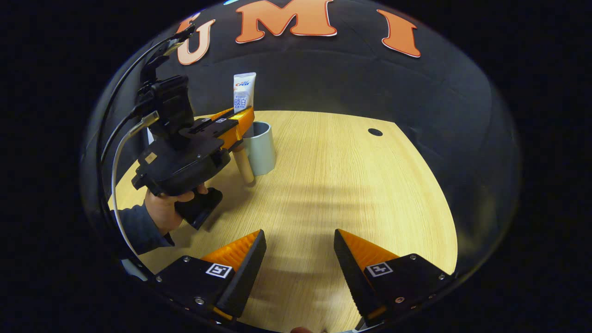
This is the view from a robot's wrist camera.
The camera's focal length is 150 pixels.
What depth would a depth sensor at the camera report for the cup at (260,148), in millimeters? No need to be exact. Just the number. 266
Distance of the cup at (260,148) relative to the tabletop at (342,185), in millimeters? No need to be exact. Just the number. 182
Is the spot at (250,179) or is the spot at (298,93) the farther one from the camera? spot at (298,93)
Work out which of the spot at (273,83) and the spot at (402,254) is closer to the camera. spot at (402,254)
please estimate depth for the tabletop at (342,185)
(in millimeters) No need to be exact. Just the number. 294
